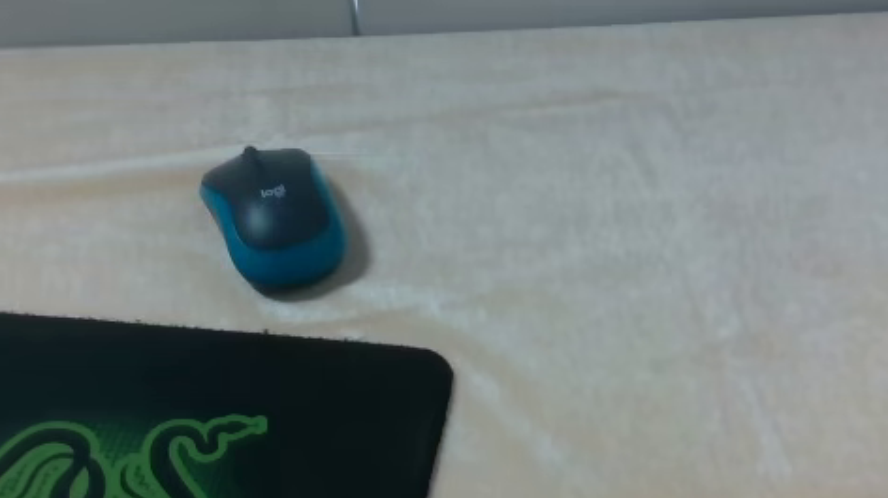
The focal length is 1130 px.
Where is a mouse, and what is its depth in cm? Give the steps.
Pixel: (269, 200)
Opposite edges: (227, 240), (330, 190)
Apparent span = √((330 - 227)² + (240 - 190)²) = 114 px
Actual span ≈ 5.4 cm
Distance = focal length × actual span / apparent span = 1130 × 5.4 / 114 = 53.5 cm
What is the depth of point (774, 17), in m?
0.656
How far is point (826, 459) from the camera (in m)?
0.449
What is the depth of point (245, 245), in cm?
50.7
